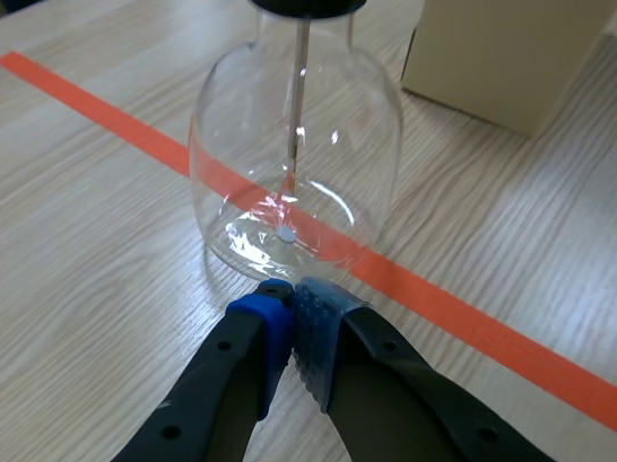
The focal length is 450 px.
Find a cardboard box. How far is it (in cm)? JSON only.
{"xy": [500, 61], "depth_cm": 26.2}
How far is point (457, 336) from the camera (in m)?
0.200
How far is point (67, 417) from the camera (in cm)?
18.2
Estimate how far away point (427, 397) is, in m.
0.083
